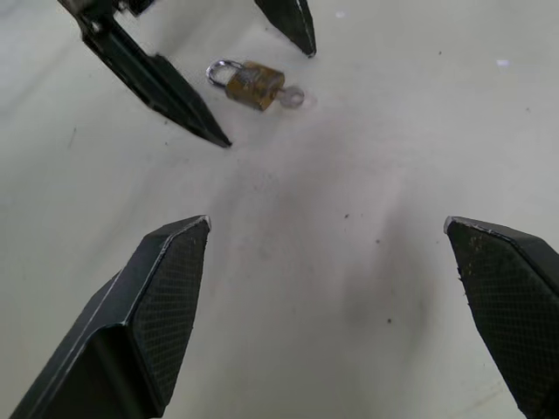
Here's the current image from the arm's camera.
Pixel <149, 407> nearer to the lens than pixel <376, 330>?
Yes.
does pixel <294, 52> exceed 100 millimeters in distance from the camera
Yes.
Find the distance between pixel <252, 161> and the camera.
The camera is 153 millimeters from pixel <252, 161>.
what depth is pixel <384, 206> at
About 134 millimeters.
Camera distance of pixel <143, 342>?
The camera is 60 millimeters from pixel <143, 342>.
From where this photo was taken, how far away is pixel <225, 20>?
About 190 millimeters.
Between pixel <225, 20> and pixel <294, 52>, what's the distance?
Roughly 47 millimeters in a straight line.
